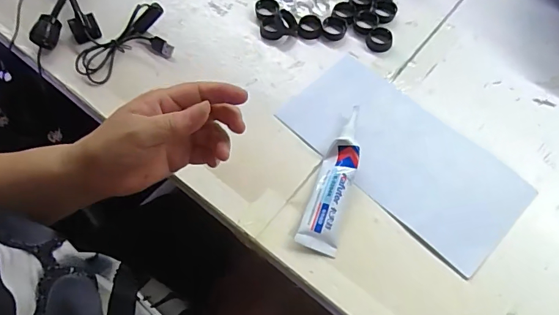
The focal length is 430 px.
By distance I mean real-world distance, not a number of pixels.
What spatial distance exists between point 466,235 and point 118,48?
16.20 inches

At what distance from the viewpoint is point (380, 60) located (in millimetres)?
481

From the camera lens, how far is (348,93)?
17.49 inches

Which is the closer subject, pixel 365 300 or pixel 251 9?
pixel 365 300

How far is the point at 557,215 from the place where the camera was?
39.8 cm

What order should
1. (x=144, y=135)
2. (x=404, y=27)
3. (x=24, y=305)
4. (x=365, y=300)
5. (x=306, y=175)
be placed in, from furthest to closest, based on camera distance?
(x=404, y=27) > (x=306, y=175) > (x=365, y=300) > (x=144, y=135) > (x=24, y=305)

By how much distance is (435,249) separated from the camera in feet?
1.258

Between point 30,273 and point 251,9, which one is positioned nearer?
point 30,273

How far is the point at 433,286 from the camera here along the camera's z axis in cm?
36.9

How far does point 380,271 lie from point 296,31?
281mm

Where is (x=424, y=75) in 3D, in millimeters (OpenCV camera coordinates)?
(159, -90, 474)

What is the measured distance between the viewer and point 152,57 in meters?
0.485

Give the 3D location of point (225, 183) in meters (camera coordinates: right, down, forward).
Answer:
(-0.052, 0.025, 0.411)

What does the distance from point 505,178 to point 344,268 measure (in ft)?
0.590

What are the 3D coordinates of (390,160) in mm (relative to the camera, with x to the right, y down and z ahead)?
(104, 3, 406)

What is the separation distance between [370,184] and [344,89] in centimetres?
11.0

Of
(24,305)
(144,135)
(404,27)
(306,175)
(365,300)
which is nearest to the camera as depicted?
(24,305)

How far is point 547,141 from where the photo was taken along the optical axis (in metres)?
0.432

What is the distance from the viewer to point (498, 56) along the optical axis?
487 millimetres

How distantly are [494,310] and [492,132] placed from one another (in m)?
0.176

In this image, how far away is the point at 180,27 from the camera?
509 mm

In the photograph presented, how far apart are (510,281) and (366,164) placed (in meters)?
0.155

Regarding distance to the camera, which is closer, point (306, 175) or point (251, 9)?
point (306, 175)
